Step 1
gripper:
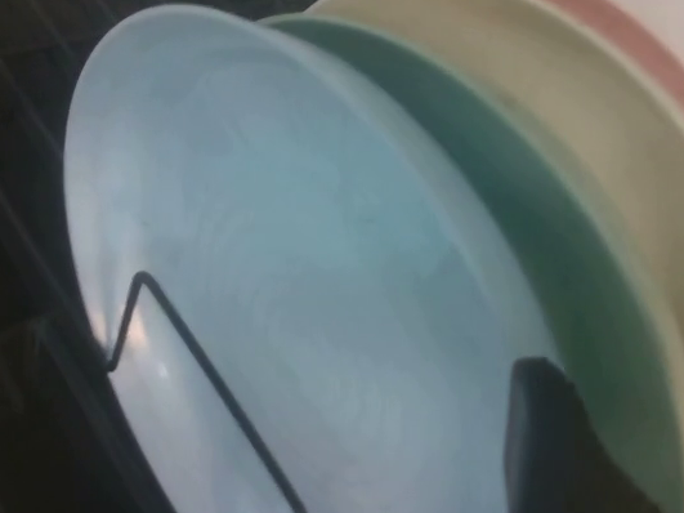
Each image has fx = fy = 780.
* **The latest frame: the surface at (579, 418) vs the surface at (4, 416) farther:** the surface at (4, 416)
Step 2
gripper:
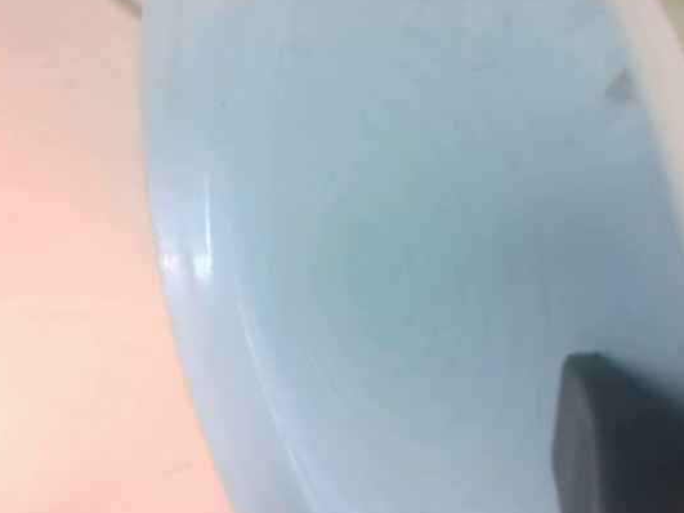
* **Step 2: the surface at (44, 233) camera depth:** 51.7 centimetres
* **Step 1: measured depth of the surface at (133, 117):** 21.6 centimetres
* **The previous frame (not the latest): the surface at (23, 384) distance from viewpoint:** 27.8 centimetres
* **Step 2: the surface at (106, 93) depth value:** 51.2 centimetres
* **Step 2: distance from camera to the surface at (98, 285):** 52.2 centimetres
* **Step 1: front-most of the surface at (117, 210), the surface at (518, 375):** the surface at (518, 375)
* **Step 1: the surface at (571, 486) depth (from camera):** 7.7 centimetres
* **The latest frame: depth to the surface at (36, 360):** 51.6 centimetres
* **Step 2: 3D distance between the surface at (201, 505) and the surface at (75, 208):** 21.0 centimetres
